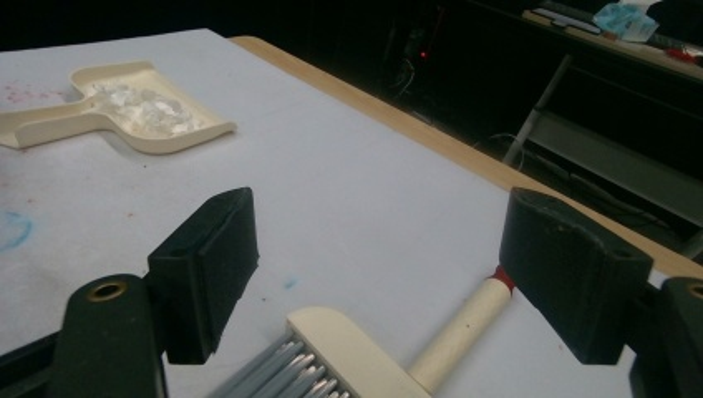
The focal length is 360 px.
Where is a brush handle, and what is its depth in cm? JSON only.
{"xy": [430, 368], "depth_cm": 22.7}
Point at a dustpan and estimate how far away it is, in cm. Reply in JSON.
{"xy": [133, 103], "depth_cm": 35.7}
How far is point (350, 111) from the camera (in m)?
0.488
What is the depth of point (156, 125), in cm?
35.1
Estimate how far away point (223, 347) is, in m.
0.220
